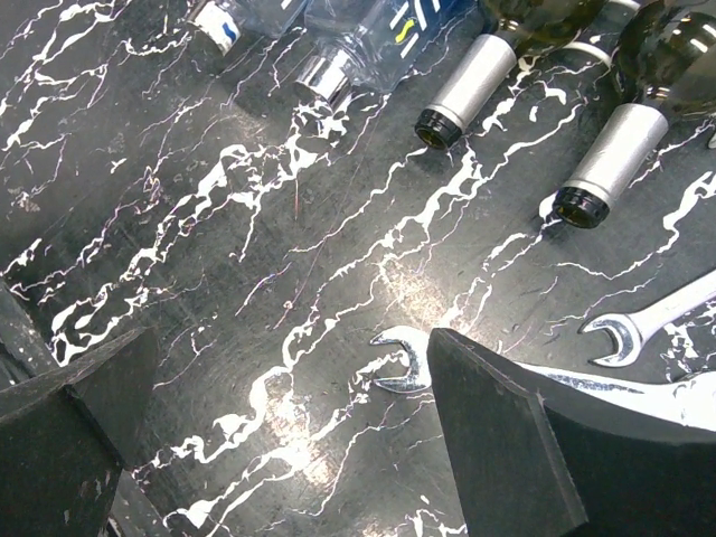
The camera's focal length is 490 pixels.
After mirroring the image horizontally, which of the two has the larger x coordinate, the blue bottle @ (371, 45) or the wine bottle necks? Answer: the blue bottle
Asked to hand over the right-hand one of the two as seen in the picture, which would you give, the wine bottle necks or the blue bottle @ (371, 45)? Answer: the wine bottle necks
